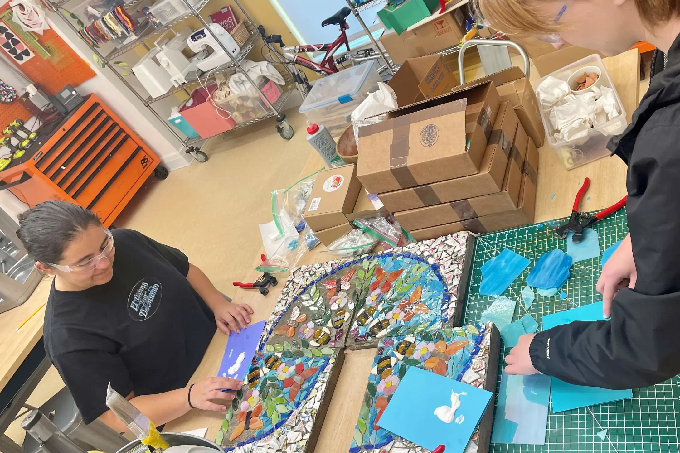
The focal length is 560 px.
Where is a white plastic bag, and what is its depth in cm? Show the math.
Location: (373, 108)
Edge pixels: (352, 129), (392, 89)
Apparent size = √((392 - 352)² + (129 - 89)²) = 57 px
True size ≈ 15.2 cm
Depth = focal length × true size / apparent size = 560 × 15.2 / 57 = 149.3 cm
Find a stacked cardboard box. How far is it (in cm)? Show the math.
Location: (449, 172)
Edge pixels: (358, 159), (537, 167)
Apparent size = √((537 - 358)² + (167 - 159)²) = 179 px
True size ≈ 39.3 cm
Depth = focal length × true size / apparent size = 560 × 39.3 / 179 = 122.9 cm
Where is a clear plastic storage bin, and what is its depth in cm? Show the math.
Location: (596, 133)
Edge pixels: (582, 165), (590, 55)
Apparent size = √((590 - 582)² + (165 - 55)²) = 110 px
True size ≈ 25.4 cm
Depth = focal length × true size / apparent size = 560 × 25.4 / 110 = 129.3 cm
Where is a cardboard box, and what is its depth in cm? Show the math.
Location: (427, 140)
Edge pixels: (357, 175), (498, 106)
Apparent size = √((498 - 357)² + (175 - 106)²) = 157 px
True size ≈ 33.7 cm
Depth = focal length × true size / apparent size = 560 × 33.7 / 157 = 120.2 cm
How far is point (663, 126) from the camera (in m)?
0.635
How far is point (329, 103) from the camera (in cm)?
197.4
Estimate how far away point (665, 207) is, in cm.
63.4
